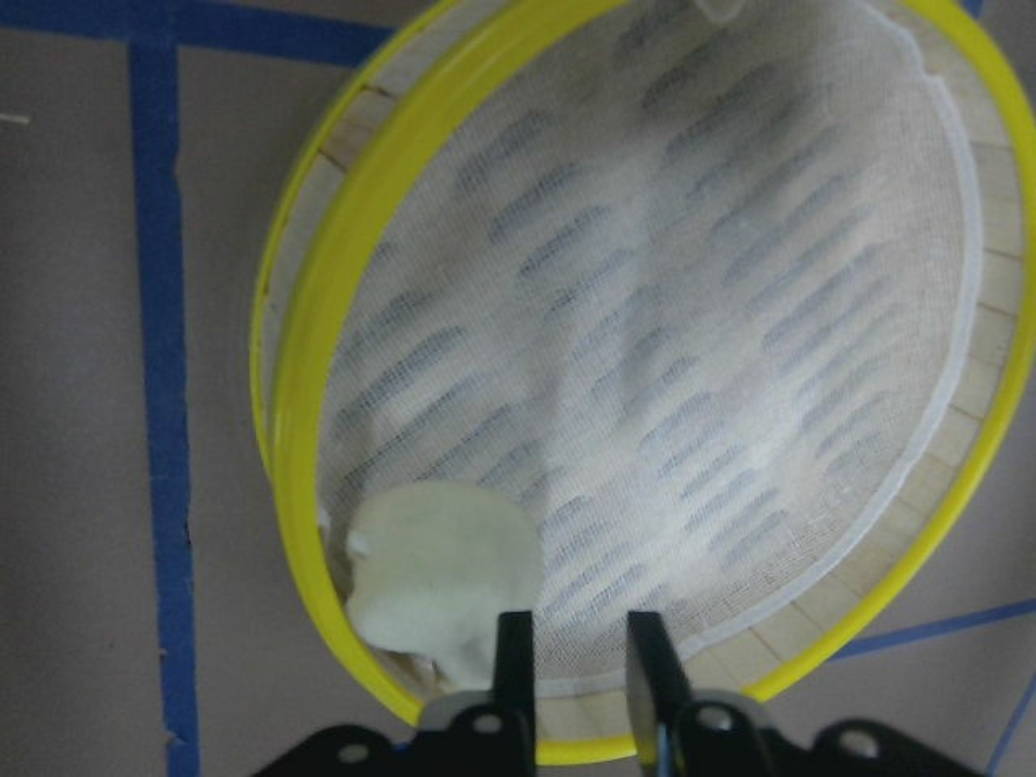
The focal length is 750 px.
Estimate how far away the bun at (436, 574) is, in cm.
19.8
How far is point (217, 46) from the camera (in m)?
0.171
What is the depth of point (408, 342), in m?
0.187
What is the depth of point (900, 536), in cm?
26.1
